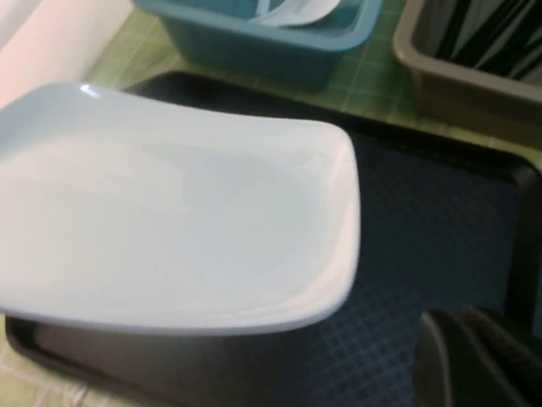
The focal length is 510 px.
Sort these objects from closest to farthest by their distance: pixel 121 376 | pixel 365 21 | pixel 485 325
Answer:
pixel 485 325 → pixel 121 376 → pixel 365 21

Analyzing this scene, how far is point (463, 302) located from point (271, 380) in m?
0.17

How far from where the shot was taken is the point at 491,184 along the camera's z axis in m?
0.47

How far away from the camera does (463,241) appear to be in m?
0.44

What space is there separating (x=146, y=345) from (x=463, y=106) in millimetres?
341

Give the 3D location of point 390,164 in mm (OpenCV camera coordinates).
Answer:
(112, -36, 482)

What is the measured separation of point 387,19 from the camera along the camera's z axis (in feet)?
1.91

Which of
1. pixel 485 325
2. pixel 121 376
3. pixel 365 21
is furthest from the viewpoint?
pixel 365 21

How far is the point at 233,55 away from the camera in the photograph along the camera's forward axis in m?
0.51

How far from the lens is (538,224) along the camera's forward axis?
423 mm

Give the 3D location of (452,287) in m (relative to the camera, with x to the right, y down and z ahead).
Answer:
(0.149, 0.069, 0.421)

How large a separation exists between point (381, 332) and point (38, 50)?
0.38 metres

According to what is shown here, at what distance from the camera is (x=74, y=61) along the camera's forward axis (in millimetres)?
514

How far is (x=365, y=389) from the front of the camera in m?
0.38

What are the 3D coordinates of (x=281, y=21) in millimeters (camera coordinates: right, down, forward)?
(11, -199, 565)

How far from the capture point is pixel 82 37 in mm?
512

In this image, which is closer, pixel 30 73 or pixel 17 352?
pixel 17 352

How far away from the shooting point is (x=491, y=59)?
53.6cm

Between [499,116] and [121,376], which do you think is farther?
[499,116]

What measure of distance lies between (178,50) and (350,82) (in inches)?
7.20

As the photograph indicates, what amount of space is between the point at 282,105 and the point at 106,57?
209mm

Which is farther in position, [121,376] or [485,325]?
[121,376]

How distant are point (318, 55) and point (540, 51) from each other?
25.1cm
